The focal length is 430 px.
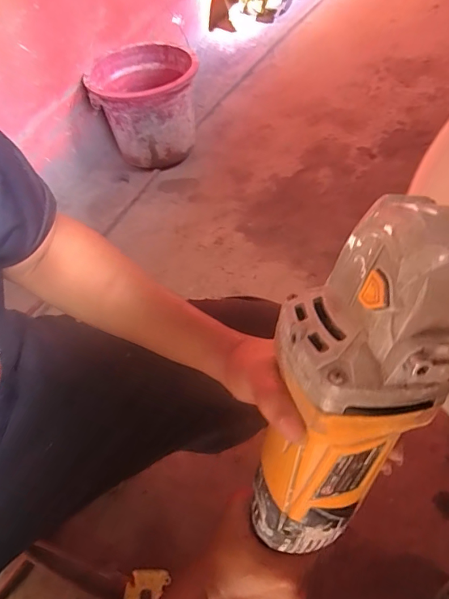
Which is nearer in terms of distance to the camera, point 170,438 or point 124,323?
point 124,323

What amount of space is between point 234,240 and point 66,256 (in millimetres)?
649

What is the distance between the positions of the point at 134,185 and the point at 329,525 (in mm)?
995

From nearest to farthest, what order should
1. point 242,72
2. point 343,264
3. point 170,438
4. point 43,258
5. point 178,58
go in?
point 343,264
point 43,258
point 170,438
point 178,58
point 242,72

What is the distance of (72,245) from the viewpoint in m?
0.389

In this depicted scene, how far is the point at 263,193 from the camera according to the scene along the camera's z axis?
3.669ft

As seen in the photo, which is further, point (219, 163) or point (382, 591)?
point (219, 163)

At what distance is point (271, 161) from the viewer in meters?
1.202

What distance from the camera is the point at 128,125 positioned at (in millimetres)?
1064

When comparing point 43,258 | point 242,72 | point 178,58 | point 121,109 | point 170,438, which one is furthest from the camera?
point 242,72

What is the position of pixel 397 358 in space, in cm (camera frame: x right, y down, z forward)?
(8.6, 2.9, 21.5)

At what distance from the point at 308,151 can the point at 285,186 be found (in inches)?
6.64

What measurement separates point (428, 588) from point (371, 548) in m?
0.084

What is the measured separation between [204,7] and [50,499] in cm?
176.3

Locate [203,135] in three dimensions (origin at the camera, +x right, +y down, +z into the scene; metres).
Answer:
(-0.062, -0.479, 1.267)

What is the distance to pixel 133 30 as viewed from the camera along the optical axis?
1.203 metres

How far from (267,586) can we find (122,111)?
1.002m

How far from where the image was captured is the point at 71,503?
1.285 feet

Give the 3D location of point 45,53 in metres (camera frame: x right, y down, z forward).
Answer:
(-0.394, -0.542, 0.956)

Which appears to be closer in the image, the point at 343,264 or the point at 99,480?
the point at 343,264

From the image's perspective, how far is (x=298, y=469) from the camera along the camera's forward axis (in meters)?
0.284

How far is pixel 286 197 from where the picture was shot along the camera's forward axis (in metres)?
1.117

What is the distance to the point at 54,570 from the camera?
0.624 m
